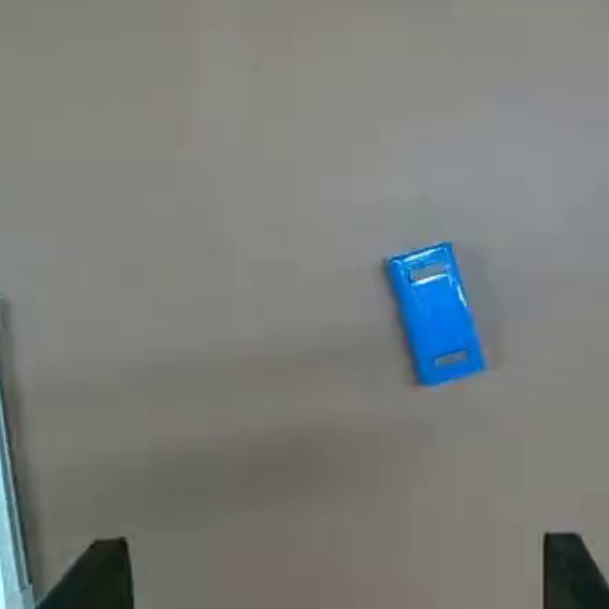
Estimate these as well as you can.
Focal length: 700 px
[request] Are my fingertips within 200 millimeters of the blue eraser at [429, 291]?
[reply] No
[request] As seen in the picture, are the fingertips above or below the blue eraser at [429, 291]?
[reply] Below
